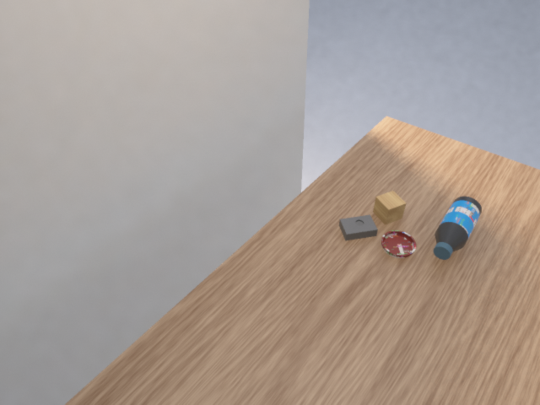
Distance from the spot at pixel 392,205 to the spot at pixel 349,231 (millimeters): 102
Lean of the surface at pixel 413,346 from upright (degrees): 90
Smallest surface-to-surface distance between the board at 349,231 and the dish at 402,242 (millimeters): 13
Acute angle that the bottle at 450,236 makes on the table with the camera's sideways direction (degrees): 54
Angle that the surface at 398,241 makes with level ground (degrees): 0
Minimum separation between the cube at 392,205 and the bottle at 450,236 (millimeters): 72
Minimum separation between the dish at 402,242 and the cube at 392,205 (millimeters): 28
